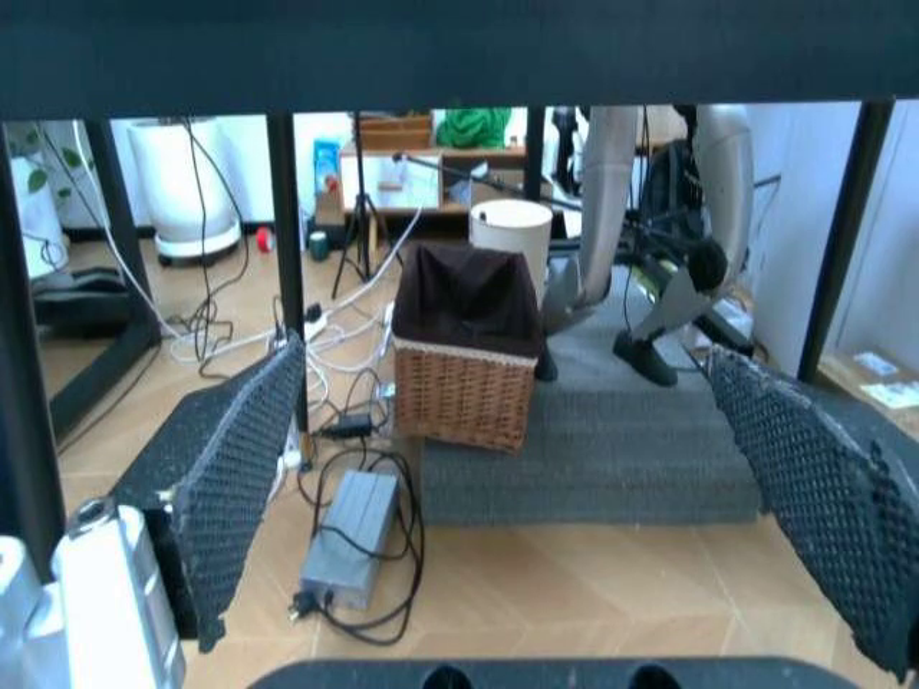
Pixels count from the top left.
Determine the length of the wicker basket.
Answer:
roughly 0.28m
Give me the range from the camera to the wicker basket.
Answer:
roughly 1.00m
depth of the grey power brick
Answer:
roughly 0.91m
